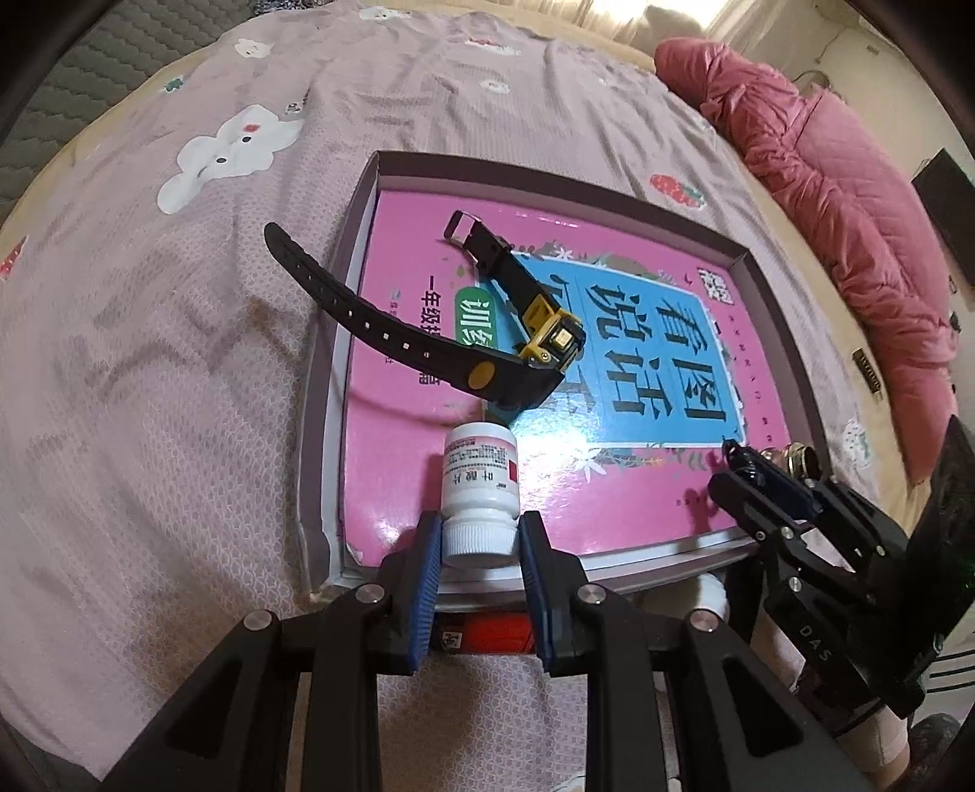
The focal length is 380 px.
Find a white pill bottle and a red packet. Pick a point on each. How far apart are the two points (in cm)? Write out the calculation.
White pill bottle: pixel (479, 481), depth ≈ 11.8 cm
Red packet: pixel (487, 633), depth ≈ 13.6 cm
Difference in the image plane ≈ 6.7 cm
Depth difference = 13.6 - 11.8 = 1.8 cm
Total distance = sqrt(difference in the image plane^2 + depth difference^2) = sqrt(6.7^2 + 1.8^2) = 6.9 cm
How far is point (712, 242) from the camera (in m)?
0.238
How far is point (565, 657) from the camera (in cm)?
6.3
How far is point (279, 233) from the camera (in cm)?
11.4
